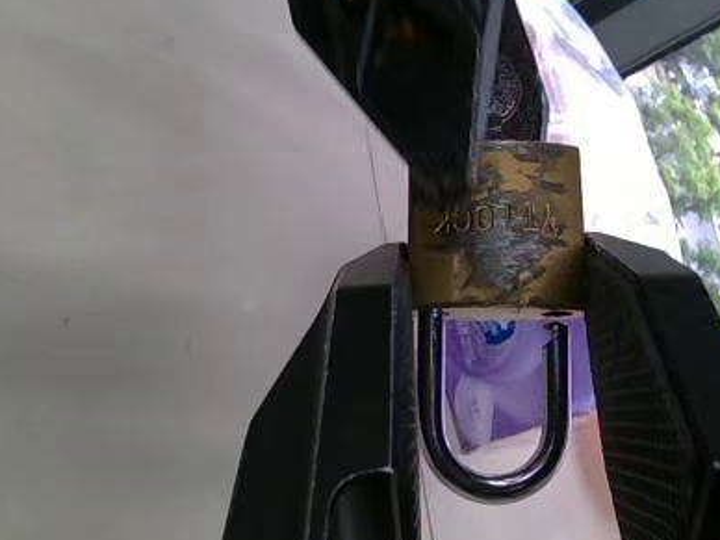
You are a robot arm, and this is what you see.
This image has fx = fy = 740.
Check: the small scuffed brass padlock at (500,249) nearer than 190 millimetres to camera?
yes
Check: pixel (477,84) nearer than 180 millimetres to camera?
yes
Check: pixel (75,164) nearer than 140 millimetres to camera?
no
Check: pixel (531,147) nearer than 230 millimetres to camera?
yes
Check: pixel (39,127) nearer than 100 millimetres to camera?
no
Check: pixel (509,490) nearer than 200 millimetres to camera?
yes
